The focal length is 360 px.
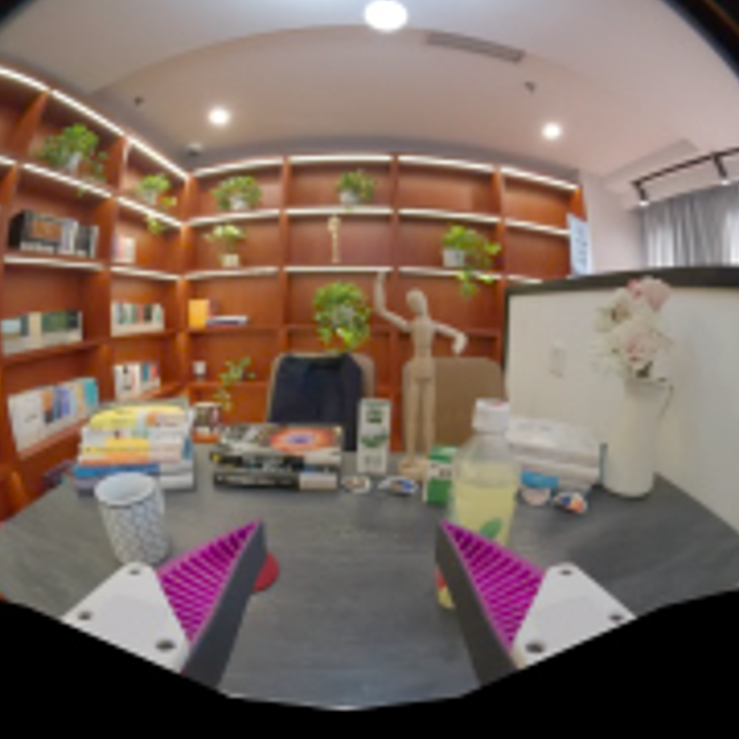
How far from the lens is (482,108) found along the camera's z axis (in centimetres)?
174.2

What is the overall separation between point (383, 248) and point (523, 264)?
1117mm

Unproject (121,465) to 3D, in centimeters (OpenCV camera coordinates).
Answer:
(-42.6, 16.4, 49.3)

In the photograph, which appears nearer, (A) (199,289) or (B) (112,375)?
(B) (112,375)

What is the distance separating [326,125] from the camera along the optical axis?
2062 millimetres

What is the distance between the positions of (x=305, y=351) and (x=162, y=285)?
130.4 centimetres

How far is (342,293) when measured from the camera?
2.345m

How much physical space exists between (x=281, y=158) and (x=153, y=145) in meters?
0.951

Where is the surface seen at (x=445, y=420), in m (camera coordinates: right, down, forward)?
(0.274, 0.182, 1.263)

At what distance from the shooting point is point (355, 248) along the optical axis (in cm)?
256.4

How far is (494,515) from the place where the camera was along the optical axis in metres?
0.271

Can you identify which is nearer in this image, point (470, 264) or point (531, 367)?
point (531, 367)

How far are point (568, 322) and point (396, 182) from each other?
1857 millimetres

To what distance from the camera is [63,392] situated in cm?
129.8

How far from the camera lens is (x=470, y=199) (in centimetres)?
252.8

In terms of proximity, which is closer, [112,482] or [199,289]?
[112,482]

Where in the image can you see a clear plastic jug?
(490, 474)

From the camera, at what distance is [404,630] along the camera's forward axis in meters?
0.276
